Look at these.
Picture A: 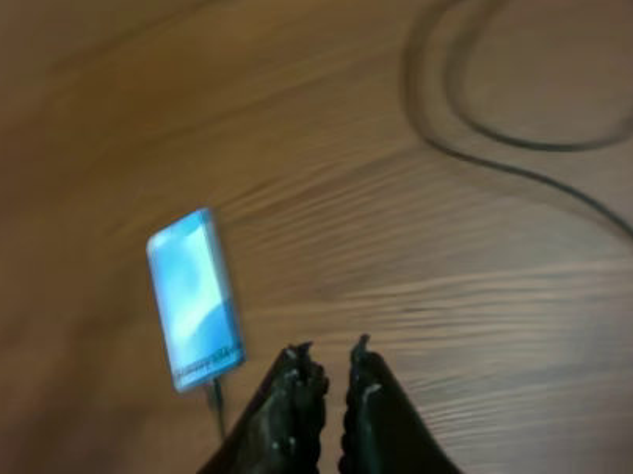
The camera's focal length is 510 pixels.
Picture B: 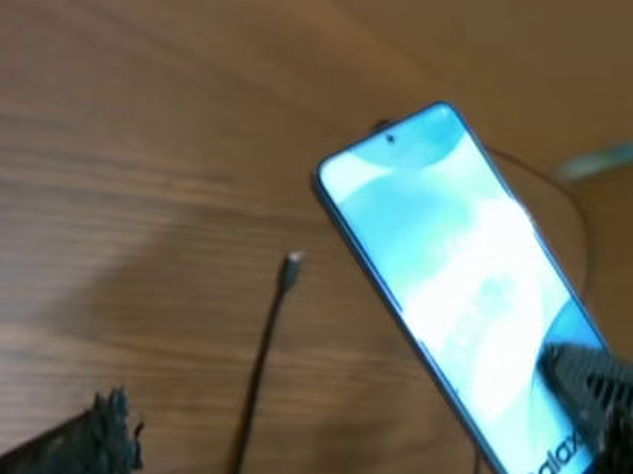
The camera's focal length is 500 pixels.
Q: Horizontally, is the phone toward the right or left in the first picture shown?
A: left
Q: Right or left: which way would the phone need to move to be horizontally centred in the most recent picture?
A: left
